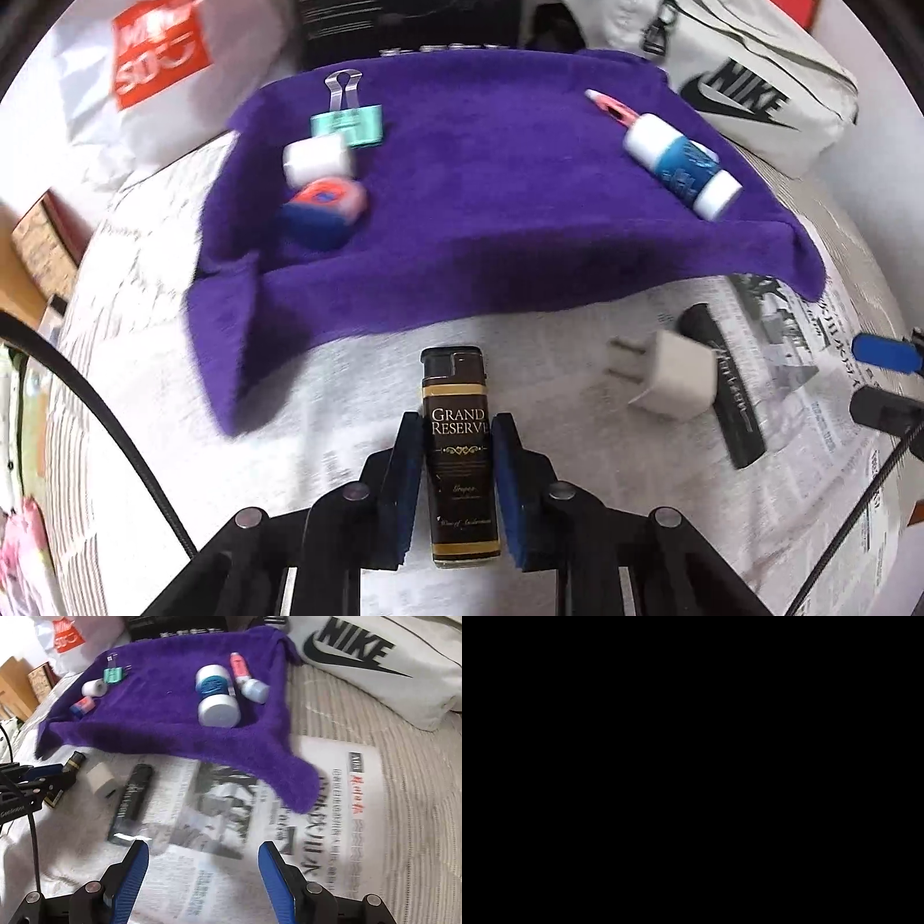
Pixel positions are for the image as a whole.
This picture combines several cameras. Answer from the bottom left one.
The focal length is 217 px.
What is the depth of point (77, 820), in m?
0.199
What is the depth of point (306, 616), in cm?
17.7
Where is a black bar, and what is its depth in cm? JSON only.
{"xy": [132, 796], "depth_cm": 18.6}
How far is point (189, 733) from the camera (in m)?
0.174
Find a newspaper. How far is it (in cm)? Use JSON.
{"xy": [322, 831], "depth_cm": 14.5}
